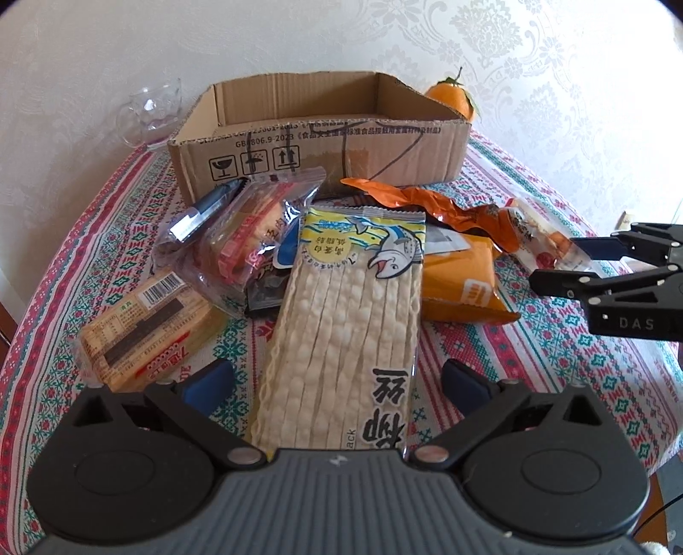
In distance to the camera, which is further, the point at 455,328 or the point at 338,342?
the point at 455,328

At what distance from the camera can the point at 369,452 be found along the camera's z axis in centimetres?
6.1

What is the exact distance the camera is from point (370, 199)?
0.209 m

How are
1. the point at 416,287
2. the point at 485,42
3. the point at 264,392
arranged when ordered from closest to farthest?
the point at 264,392 < the point at 416,287 < the point at 485,42

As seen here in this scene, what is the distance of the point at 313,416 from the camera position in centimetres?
11.5

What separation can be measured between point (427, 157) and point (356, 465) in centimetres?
25.5

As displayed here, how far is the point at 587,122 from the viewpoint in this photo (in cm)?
52.2

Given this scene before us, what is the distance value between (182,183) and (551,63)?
0.704 meters

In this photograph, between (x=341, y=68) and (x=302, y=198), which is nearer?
(x=302, y=198)

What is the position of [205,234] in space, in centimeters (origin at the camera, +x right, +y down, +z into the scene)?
(-8.3, -3.2, 18.7)

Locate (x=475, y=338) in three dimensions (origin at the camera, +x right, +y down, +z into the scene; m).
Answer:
(0.078, 0.030, 0.167)

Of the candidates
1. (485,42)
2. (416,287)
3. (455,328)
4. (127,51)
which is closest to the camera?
(416,287)

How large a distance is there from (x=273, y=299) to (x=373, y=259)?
59 mm

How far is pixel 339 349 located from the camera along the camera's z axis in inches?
5.17

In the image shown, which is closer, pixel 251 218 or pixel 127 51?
pixel 251 218

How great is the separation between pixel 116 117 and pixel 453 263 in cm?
55.1

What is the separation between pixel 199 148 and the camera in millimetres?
200

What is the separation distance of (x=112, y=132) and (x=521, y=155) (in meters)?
0.809

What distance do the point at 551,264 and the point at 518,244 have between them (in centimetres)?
3.8

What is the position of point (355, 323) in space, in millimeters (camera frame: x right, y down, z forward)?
(8, 16, 138)

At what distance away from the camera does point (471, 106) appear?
392mm

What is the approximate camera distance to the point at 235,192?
0.665 feet

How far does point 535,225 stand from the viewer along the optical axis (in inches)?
8.19
